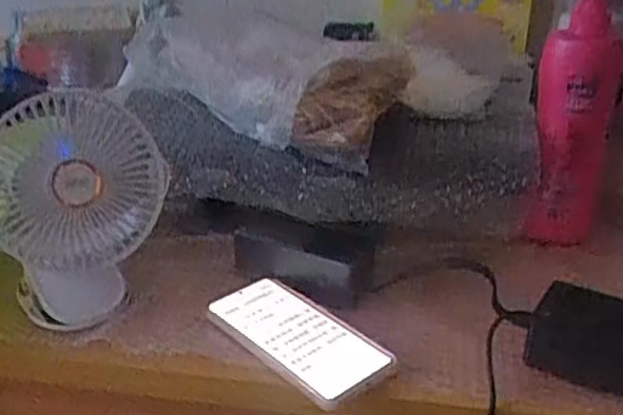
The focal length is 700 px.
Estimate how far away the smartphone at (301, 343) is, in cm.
62.1
